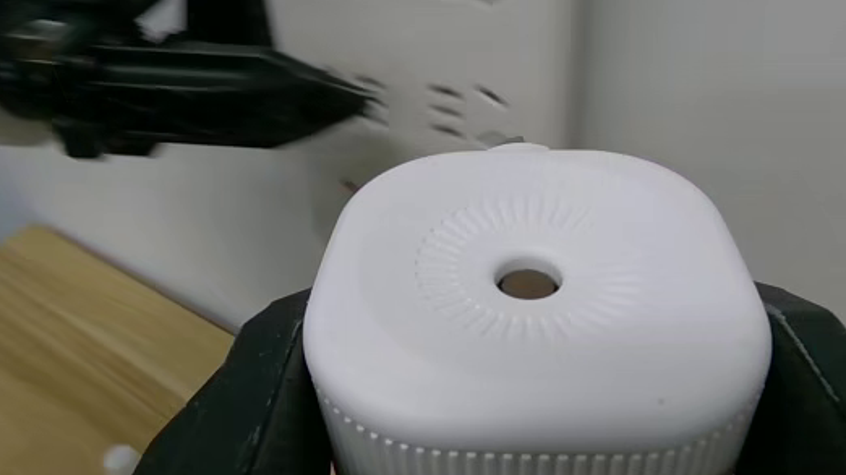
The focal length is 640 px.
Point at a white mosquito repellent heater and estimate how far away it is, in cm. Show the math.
Pixel: (537, 329)
Opposite edges: (313, 378), (762, 378)
Size in the image = 762 − 313 = 449 px
Physical size ≈ 4.9 cm
Depth = focal length × physical size / size in the image = 640 × 4.9 / 449 = 7.0 cm
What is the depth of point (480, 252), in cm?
8.3
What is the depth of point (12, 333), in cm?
44.4
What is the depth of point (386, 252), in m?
0.082
